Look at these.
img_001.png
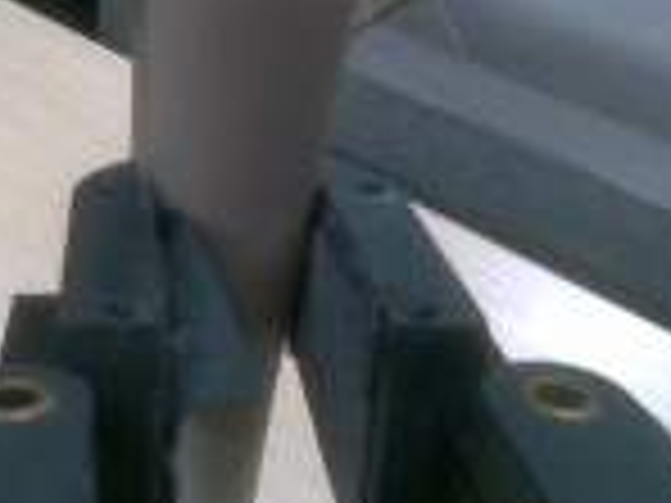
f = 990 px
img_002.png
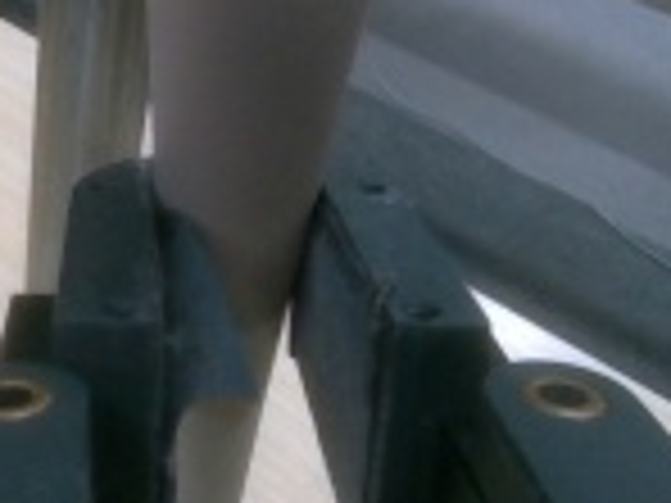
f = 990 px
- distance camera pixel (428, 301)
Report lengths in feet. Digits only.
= 0.3
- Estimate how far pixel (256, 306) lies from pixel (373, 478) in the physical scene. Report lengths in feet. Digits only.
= 0.1
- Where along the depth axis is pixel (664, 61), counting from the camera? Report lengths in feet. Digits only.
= 7.8
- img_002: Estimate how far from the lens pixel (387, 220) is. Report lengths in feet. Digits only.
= 0.3
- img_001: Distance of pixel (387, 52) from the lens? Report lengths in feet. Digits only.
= 7.0
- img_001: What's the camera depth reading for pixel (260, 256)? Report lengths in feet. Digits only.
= 0.3
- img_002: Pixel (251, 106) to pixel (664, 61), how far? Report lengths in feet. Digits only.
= 8.0
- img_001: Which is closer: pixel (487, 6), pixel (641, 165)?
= pixel (641, 165)
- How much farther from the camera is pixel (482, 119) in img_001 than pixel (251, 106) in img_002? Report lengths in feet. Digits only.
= 6.3
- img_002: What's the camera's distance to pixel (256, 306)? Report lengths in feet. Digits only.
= 0.3
